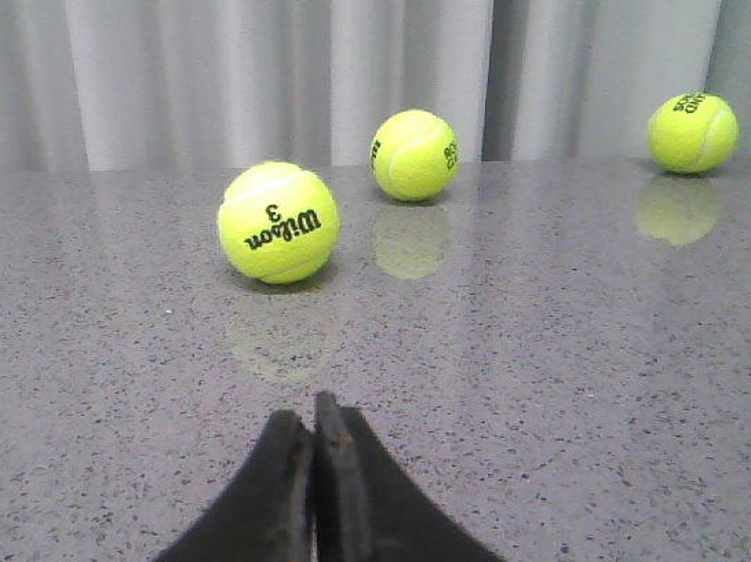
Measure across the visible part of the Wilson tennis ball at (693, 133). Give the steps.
True span ~ 6.4 cm
Endpoints: (693, 94), (693, 172)
Apparent span = 172 - 94 = 78 px
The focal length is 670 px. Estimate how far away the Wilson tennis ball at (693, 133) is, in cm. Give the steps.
Depth = focal length * true span / apparent span = 670 * 6.4 / 78 = 55.0 cm
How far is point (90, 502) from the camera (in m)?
0.231
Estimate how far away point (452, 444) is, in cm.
25.3
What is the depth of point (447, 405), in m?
0.276
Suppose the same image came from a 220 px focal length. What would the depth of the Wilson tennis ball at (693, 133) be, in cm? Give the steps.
Depth = focal length * true span / apparent span = 220 * 6.4 / 78 = 18.1 cm
